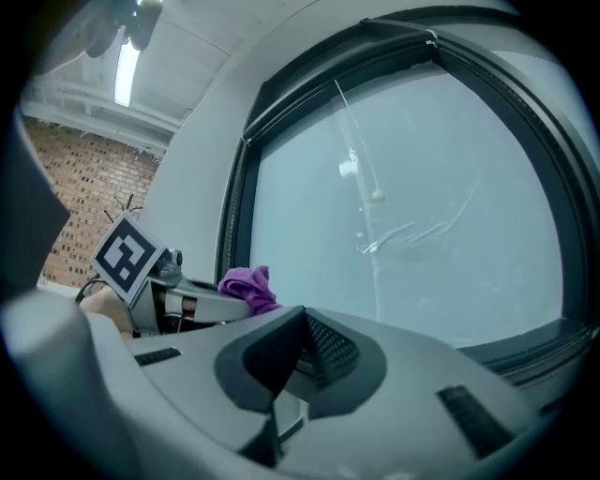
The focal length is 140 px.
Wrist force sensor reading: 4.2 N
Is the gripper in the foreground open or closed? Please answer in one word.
Closed
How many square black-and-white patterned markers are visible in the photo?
There is one such marker visible.
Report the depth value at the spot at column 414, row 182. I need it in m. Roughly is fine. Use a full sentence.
The camera's distance to the spot at column 414, row 182 comes out to 0.21m.
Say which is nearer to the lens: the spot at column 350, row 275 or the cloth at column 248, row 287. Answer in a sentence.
Checking the spot at column 350, row 275 against the cloth at column 248, row 287, the one with less depth is the cloth at column 248, row 287.
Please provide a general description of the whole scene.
The photo shows an indoor space with a brick wall on the left, a light fixture on the ceiling, and a large pale panel in a dark frame with white streaks on its surface. Grey and black robotic hardware occupies the foreground, and a bunched purple cloth lies beyond it.
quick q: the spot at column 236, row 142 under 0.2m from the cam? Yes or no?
No
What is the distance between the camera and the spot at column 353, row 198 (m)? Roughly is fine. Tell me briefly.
The spot at column 353, row 198 sits 0.29m from the camera.
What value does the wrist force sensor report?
4.2 N
